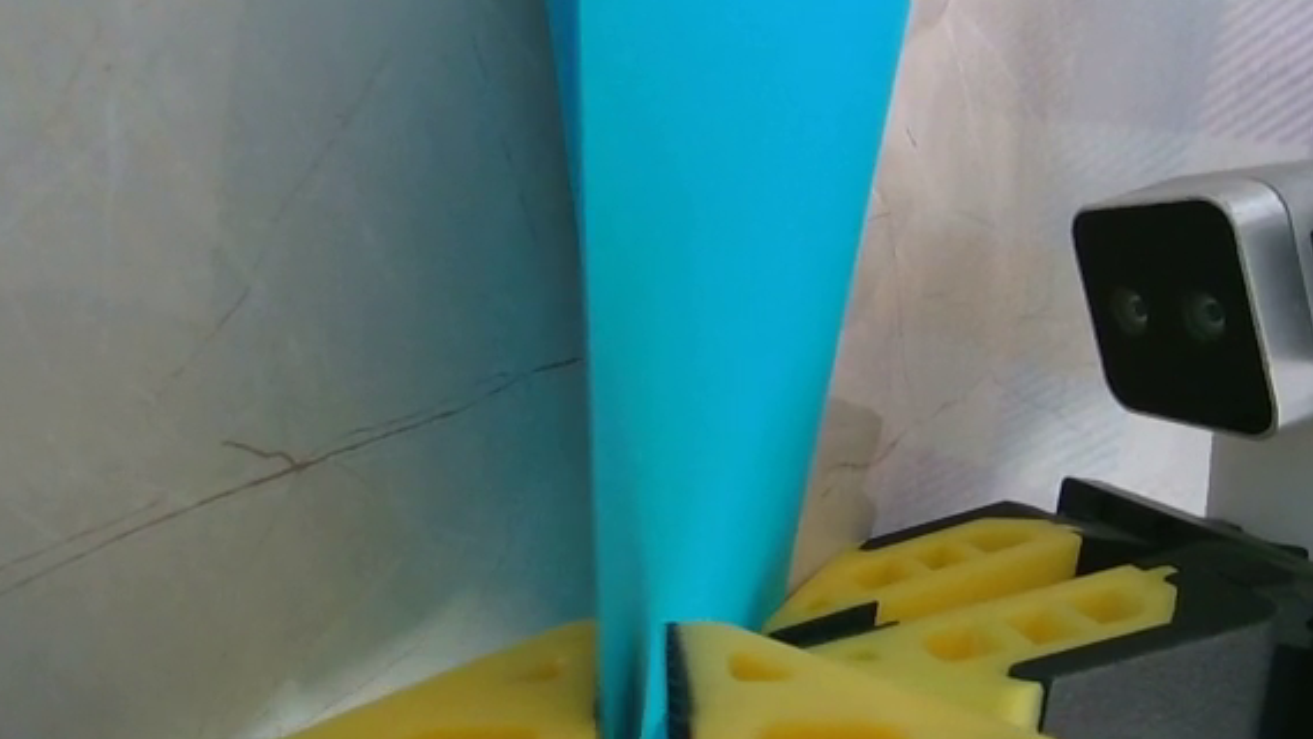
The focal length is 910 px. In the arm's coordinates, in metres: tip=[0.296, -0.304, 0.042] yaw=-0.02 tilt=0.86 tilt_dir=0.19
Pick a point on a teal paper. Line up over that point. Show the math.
Teal paper: at (725, 31)
Going straight down, the gripper lands at: (495, 584)
Offset right in the image ≈ 0.035 m
Offset up in the image ≈ 0.063 m
Image right, in the arm's axes = (cos(yaw), sin(yaw)) = (cos(-0.02), sin(-0.02)) = (1.000, -0.020)
Image up, in the arm's axes = (-sin(yaw), cos(yaw)) = (0.020, 1.000)
Move = offset right × image right + offset up × image up = 0.035 × (1.000, -0.020) + 0.063 × (0.020, 1.000) = (0.036, 0.062) m
Target = tip + move = (0.296, -0.304) + (0.036, 0.062) = (0.332, -0.242) m
Length of the move = √(0.036² + 0.062²) = 0.072 m
Lined up before the move (within 0.02 m)? 0.072 ≥ 0.02, so no
